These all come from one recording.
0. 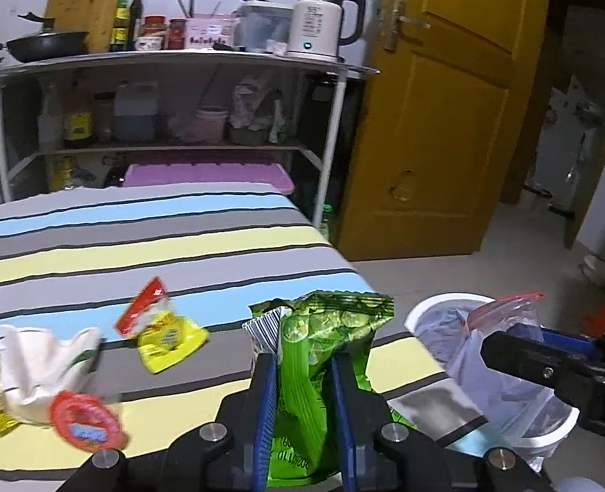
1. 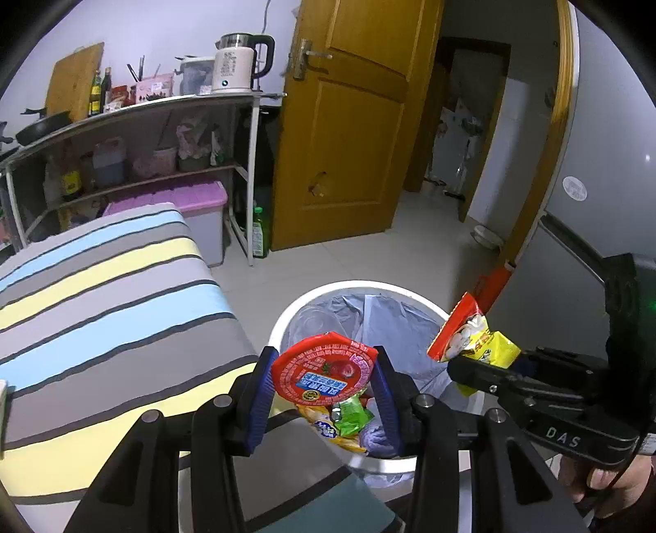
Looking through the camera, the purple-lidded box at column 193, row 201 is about 82 cm away.
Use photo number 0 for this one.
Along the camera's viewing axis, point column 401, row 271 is 140 cm out.
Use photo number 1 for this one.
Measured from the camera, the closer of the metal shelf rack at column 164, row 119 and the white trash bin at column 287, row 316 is the white trash bin.
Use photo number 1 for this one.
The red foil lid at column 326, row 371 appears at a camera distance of 10 cm.
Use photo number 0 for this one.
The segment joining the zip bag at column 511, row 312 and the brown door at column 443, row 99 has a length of 122 cm.
